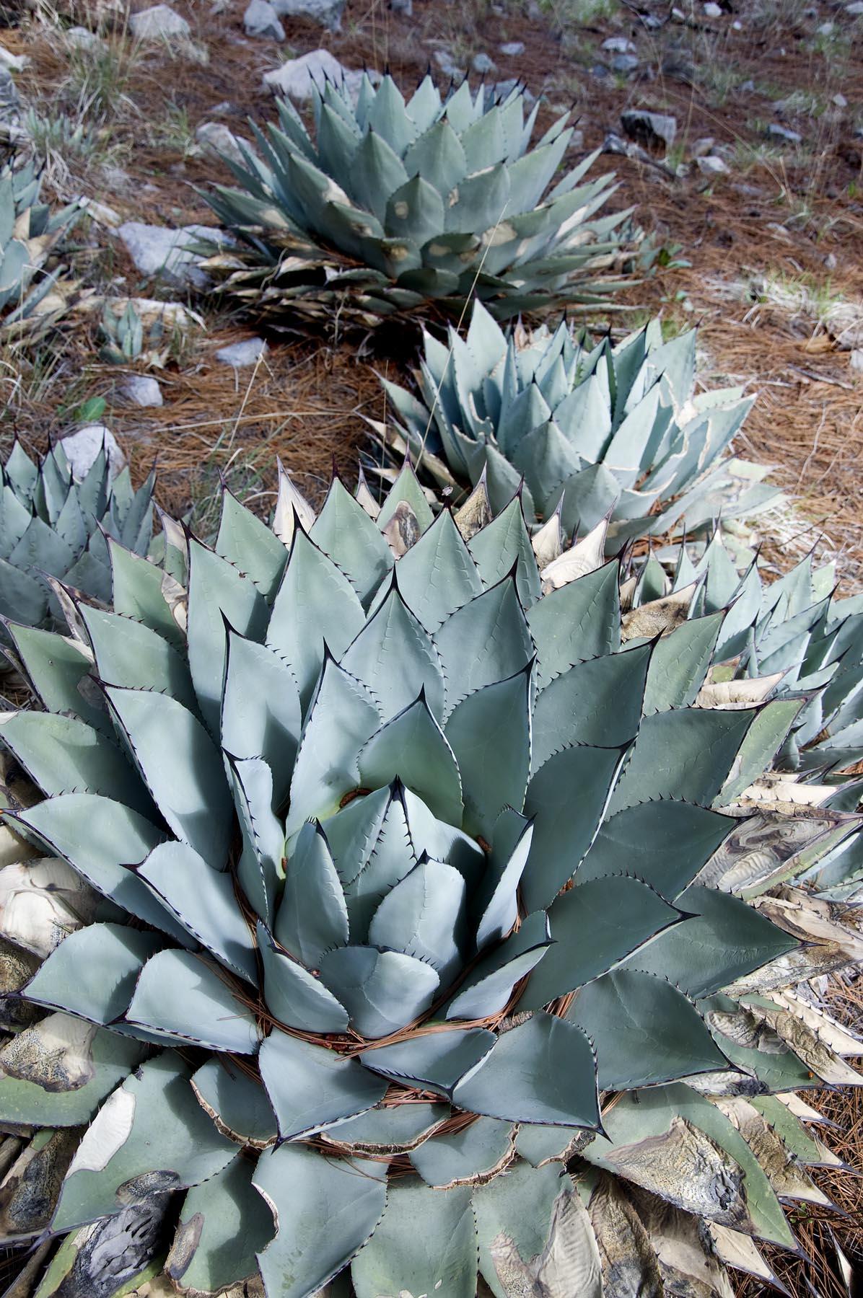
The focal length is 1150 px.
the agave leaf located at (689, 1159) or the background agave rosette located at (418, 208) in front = the agave leaf
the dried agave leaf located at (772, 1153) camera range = 92.9 cm
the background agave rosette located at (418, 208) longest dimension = 71.1 cm
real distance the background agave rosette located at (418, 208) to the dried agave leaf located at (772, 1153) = 140.8 cm
